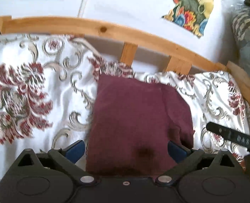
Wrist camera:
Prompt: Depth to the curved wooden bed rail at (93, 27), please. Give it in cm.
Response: approx. 36.3 cm

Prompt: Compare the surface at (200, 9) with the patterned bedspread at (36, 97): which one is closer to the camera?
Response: the patterned bedspread at (36, 97)

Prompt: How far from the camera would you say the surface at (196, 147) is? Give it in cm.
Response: approx. 28.4 cm

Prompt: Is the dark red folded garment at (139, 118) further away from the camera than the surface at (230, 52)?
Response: no

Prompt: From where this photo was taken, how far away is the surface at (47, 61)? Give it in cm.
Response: approx. 26.8 cm

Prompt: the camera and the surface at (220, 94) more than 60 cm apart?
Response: no

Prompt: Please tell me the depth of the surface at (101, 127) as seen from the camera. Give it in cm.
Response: approx. 18.6 cm

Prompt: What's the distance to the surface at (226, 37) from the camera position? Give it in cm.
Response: approx. 50.6 cm

